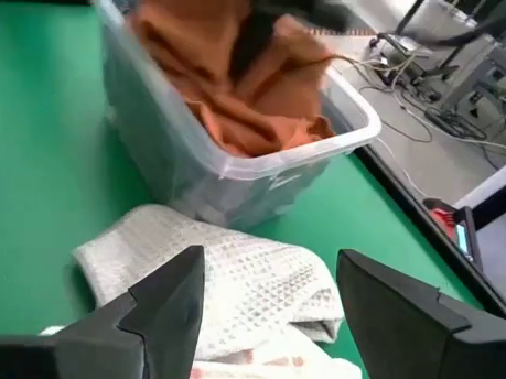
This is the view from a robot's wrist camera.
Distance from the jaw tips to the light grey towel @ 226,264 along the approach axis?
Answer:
about 142 mm
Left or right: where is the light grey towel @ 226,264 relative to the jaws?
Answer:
left
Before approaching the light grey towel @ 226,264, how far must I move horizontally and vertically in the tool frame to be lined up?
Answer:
left by 22 mm, then down by 87 mm
